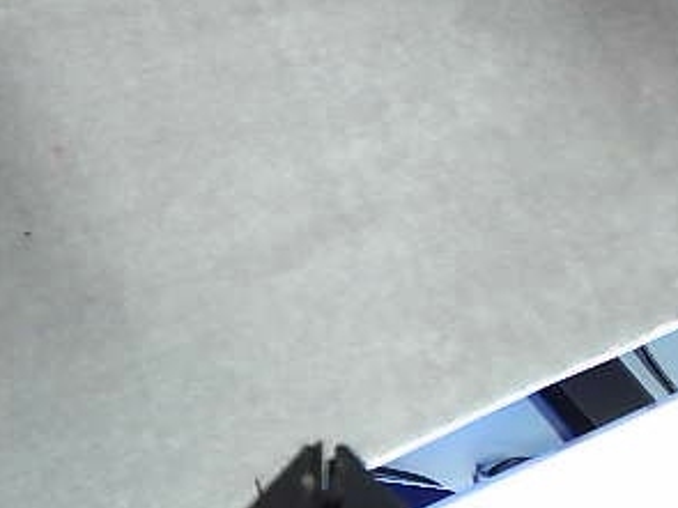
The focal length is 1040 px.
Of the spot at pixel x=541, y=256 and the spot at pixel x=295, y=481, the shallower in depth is the spot at pixel x=295, y=481.
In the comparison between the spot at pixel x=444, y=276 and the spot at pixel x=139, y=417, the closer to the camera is the spot at pixel x=139, y=417.
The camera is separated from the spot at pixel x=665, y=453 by 431 millimetres.
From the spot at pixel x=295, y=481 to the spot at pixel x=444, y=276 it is 293 millimetres.
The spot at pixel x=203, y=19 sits 400 millimetres from the camera.
